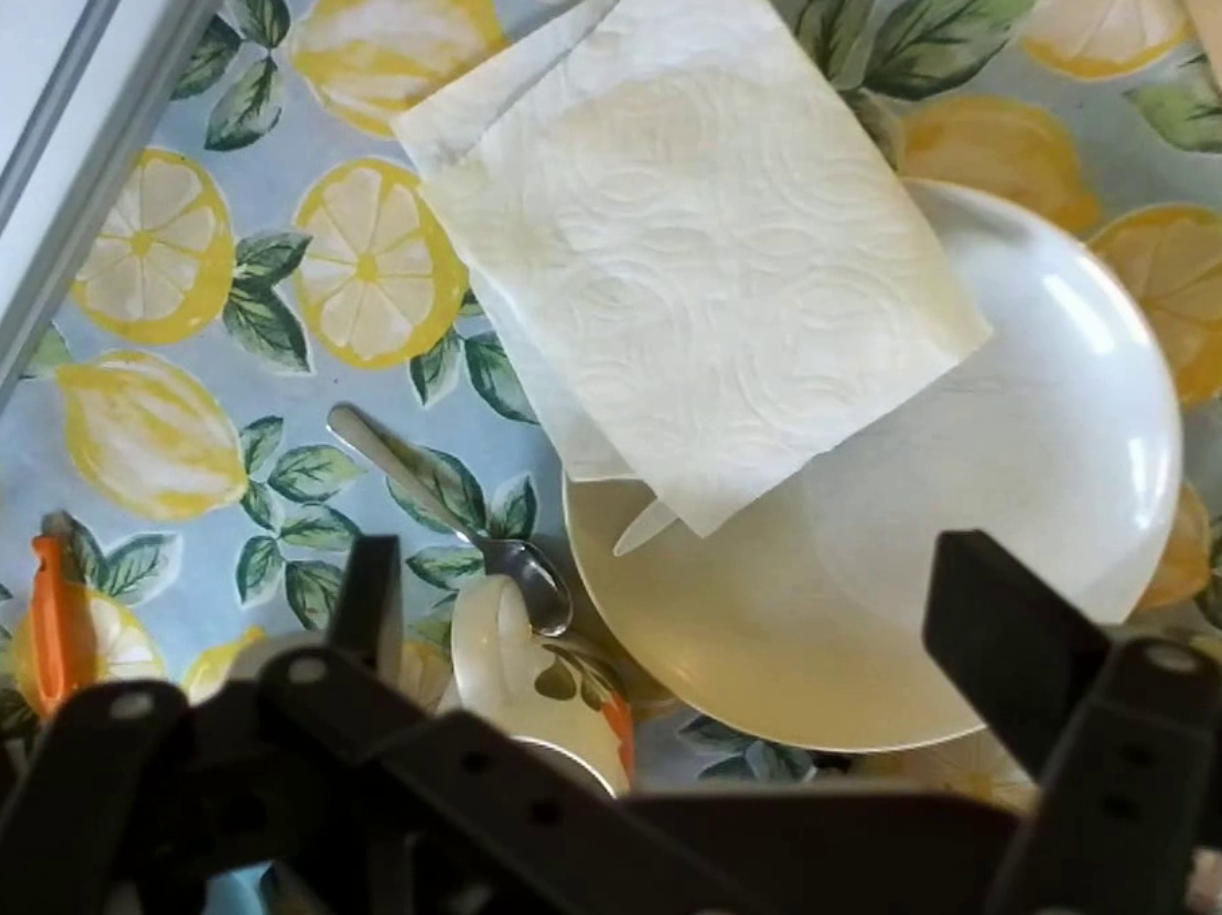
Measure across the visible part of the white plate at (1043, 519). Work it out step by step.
Physical span: about 21.3 cm
Opposite edges: (672, 691), (1131, 303)
Span in pixels = sqrt((1131 - 672)^2 + (691 - 303)^2) = 601 px
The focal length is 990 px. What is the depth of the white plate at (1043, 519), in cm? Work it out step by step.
Depth = focal length * physical span / span in pixels = 990 * 21.3 / 601 = 35.1 cm
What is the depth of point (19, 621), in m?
0.459
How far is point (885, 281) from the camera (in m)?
0.328
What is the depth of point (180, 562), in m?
0.439
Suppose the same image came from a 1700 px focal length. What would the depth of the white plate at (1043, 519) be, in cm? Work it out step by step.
Depth = focal length * physical span / span in pixels = 1700 * 21.3 / 601 = 60.2 cm
